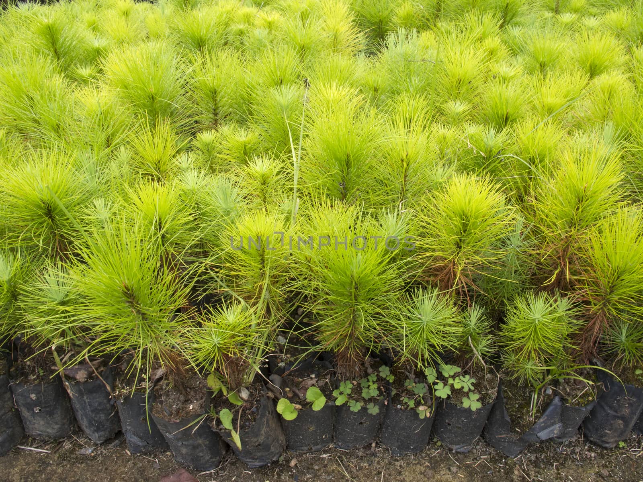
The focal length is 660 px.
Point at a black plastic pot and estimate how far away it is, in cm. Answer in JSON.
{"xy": [514, 440], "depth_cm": 84.9}
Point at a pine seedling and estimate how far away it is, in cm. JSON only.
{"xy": [347, 281], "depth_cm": 71.7}
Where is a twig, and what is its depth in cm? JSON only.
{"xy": [99, 376], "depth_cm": 83.9}
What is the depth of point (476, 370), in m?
0.863
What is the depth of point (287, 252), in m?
0.764
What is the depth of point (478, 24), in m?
1.233
